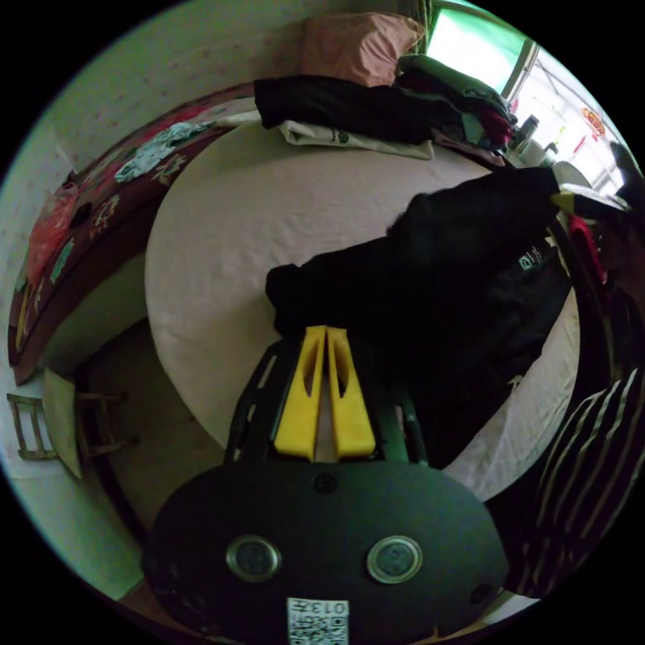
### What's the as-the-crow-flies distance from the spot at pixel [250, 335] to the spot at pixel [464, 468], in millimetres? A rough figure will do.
roughly 338 millimetres

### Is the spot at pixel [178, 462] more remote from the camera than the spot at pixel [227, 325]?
yes

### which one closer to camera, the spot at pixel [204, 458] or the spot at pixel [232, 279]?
the spot at pixel [232, 279]

